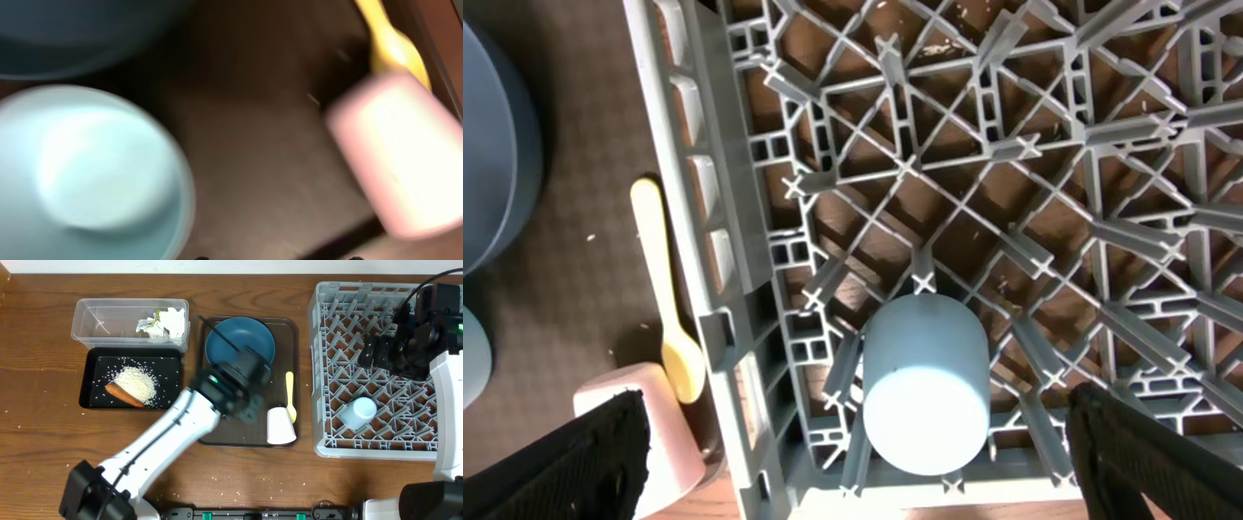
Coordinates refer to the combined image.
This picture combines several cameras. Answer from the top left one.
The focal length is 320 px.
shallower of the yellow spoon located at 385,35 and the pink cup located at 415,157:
The pink cup.
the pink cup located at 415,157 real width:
6.8 cm.
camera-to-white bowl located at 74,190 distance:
20.5 cm.
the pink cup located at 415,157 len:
9.7 cm.
